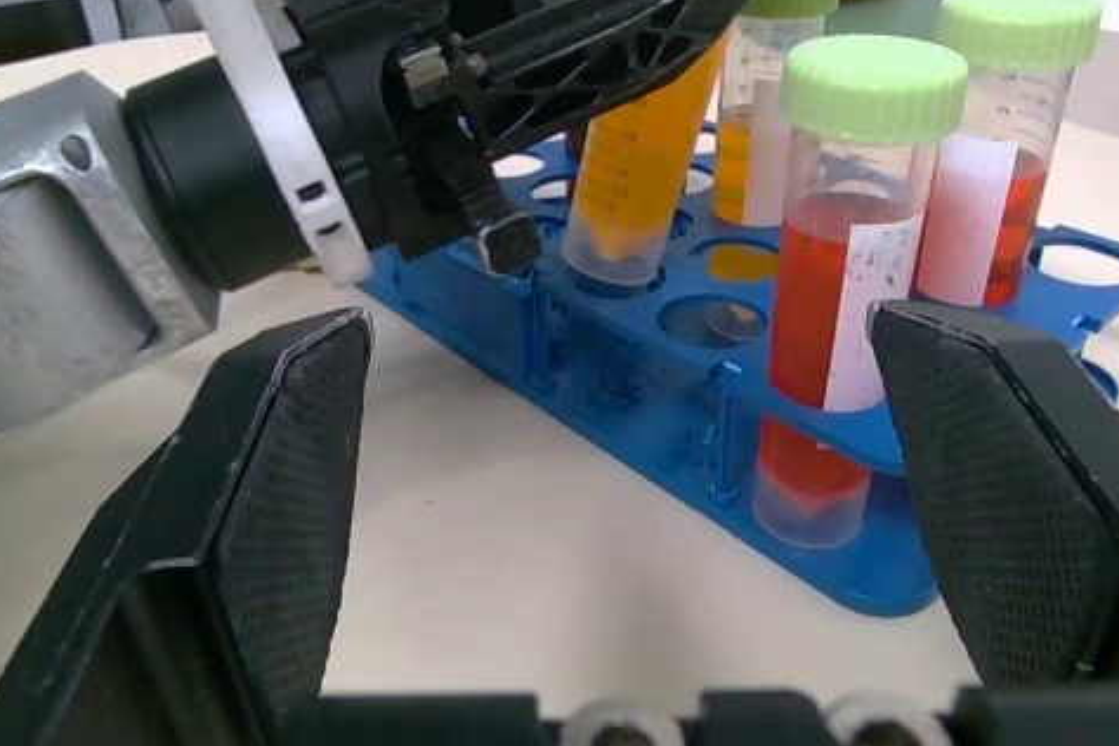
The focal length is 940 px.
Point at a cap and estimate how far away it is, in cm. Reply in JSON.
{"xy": [860, 88], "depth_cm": 16.7}
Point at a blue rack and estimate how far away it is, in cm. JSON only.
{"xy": [617, 400], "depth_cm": 26.1}
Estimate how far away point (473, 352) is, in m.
0.287
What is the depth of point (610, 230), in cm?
24.6
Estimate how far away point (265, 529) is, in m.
0.069
